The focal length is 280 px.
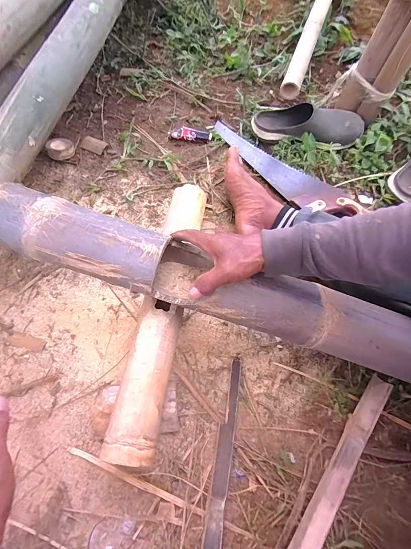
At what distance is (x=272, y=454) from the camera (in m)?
0.455

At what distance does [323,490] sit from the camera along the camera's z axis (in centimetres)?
42.2

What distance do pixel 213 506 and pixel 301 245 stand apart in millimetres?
402

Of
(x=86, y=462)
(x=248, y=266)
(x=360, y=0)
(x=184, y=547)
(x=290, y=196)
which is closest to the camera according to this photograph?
(x=248, y=266)

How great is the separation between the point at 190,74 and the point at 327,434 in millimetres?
1002

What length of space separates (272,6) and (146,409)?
118.4 centimetres

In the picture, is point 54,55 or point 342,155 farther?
point 342,155

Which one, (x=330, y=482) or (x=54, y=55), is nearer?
(x=330, y=482)

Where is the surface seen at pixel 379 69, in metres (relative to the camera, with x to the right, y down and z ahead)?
(0.408, -0.481, 0.659)

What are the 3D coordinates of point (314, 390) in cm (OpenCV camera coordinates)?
(19.1, 20.3, 49.4)

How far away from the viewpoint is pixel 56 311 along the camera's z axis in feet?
1.837

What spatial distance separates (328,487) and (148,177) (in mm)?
714

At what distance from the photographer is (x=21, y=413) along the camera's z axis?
1.564 feet

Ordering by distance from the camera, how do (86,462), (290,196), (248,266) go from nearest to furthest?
1. (248,266)
2. (86,462)
3. (290,196)

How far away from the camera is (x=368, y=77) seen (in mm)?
679

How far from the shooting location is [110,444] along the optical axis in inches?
13.95

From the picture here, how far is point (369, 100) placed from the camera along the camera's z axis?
684mm

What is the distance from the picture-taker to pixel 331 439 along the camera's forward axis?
1.512ft

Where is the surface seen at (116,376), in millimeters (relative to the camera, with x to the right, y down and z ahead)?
(-160, 182, 502)

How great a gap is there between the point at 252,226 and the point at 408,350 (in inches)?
13.54

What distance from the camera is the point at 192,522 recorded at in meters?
0.416

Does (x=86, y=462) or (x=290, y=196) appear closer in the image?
(x=86, y=462)

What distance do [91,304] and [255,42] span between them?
3.049 feet
